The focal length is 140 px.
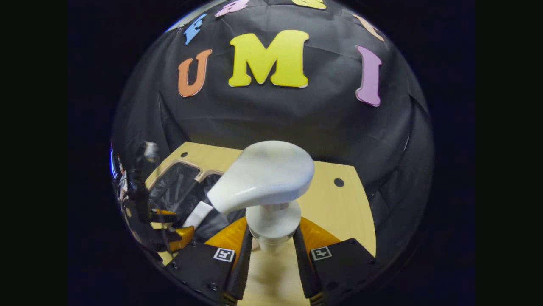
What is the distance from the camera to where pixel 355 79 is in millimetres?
385

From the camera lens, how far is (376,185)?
0.752 metres

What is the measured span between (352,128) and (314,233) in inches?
24.37

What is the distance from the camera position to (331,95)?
18.26 inches

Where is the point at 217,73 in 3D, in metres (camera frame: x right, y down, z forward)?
(-0.243, -0.483, 0.472)

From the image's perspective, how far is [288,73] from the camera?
44.4cm

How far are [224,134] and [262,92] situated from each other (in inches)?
11.89

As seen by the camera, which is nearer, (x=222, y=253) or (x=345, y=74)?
(x=222, y=253)

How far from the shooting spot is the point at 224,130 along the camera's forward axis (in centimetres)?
65.5

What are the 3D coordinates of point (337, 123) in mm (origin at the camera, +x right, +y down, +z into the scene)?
(301, -215, 543)

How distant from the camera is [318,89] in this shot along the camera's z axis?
461mm

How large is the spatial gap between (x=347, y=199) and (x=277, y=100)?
533mm

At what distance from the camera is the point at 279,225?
10.3 centimetres

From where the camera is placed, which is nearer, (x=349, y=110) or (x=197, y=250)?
(x=197, y=250)

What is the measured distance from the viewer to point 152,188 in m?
0.404

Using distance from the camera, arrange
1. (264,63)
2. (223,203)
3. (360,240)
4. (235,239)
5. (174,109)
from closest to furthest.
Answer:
(223,203), (235,239), (360,240), (264,63), (174,109)

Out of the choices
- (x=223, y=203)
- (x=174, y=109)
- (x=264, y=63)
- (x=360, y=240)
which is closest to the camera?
(x=223, y=203)

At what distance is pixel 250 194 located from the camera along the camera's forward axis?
0.061m

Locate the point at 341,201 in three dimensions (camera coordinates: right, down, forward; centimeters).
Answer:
(25.7, 14.6, 44.2)

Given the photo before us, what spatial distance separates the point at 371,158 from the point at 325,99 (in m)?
0.443

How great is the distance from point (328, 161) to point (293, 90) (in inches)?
17.19

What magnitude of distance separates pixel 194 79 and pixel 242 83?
9.93 inches
